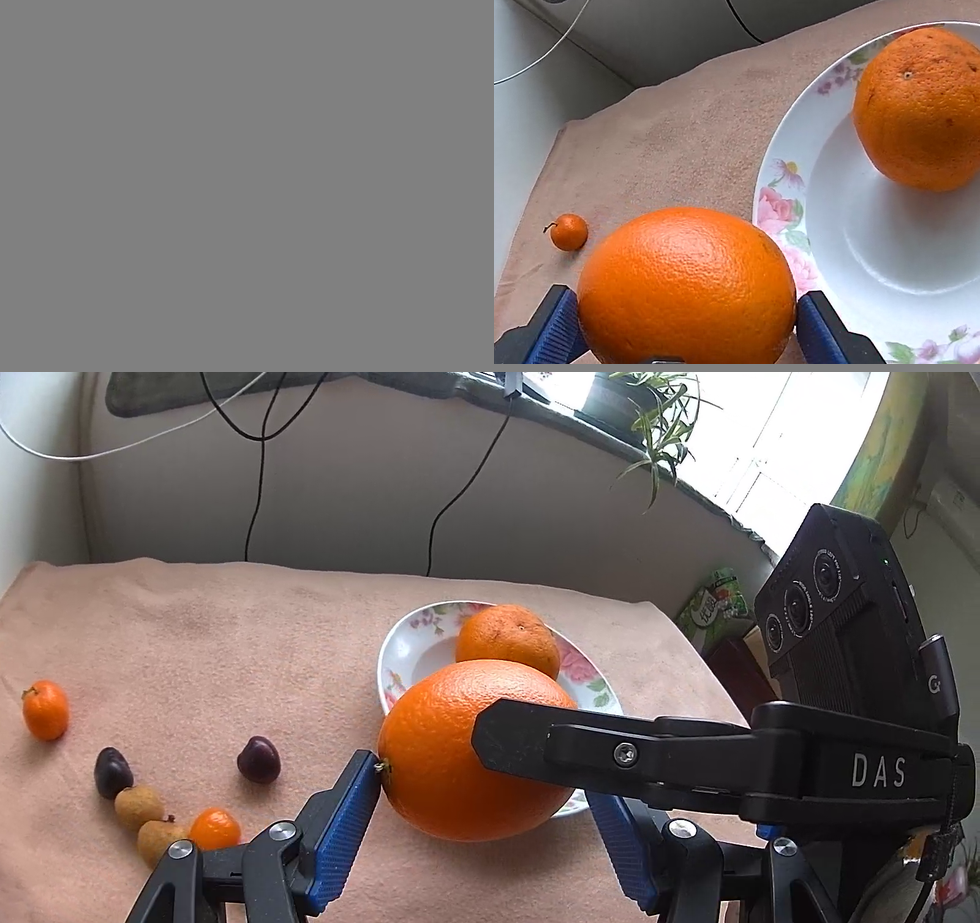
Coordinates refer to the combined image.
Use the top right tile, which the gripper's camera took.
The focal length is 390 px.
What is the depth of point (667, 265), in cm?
10.0
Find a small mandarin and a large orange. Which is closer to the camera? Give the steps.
Small mandarin: at (569, 232), depth ≈ 35.4 cm
Large orange: at (687, 298), depth ≈ 9.6 cm
Depths: 9.6 < 35.4
Closer: large orange
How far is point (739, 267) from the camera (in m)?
0.101
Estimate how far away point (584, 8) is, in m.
0.493
